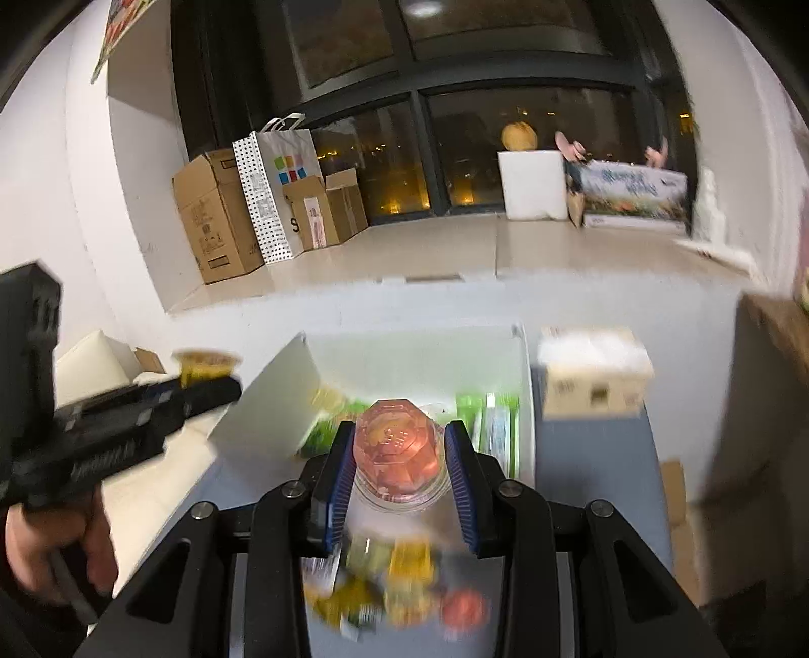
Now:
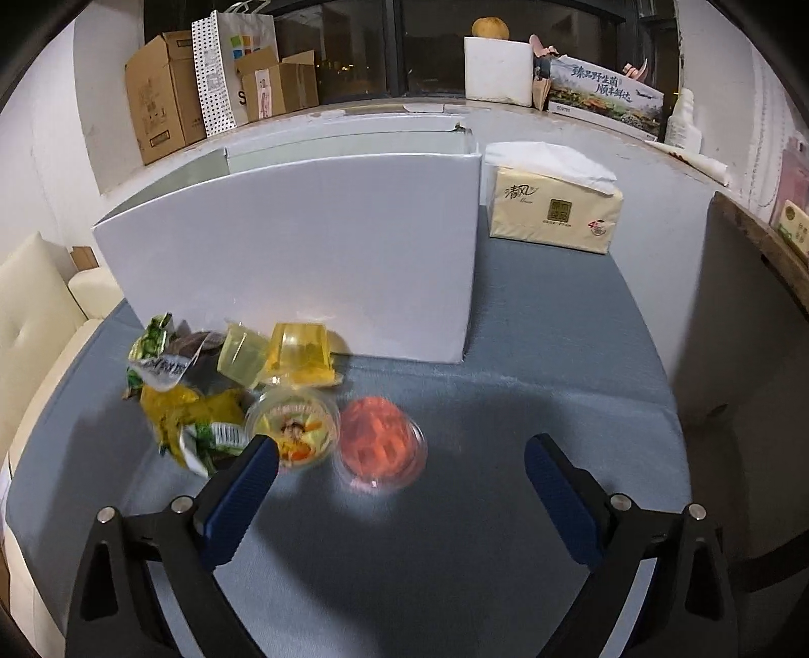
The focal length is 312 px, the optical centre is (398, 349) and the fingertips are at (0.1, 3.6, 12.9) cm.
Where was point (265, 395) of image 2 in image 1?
[388, 588]
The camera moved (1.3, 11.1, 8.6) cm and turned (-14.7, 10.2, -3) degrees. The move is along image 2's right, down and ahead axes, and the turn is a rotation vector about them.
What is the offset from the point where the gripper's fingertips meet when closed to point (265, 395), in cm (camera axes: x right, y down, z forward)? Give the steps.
In image 1: (388, 588)
Lens distortion: too large to triangulate
Estimated depth ≈ 13.5 cm
Right of the camera ≈ -6.2 cm
Down from the camera ≈ 2.1 cm
Offset = (right, down, depth) − fingertips = (-6.2, 2.1, 13.5) − (0.1, 3.6, 12.9) = (-6.3, -1.5, 0.6) cm
If I closed now, would that point be between the fingertips? no
